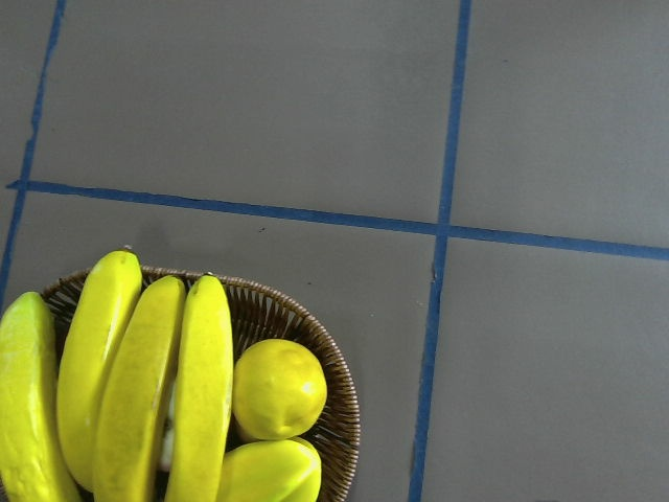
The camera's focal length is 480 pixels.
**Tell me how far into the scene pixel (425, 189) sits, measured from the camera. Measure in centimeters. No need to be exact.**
42 cm, roughly.

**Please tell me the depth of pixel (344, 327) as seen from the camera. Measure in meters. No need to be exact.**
Its depth is about 0.42 m.

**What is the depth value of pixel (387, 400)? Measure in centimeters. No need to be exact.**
Pixel (387, 400) sits about 41 cm away.

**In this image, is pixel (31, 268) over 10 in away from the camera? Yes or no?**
Yes.

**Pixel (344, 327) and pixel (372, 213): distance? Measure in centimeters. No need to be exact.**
Somewhere around 10 cm.

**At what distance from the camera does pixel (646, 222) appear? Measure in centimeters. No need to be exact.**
It's 40 cm away.

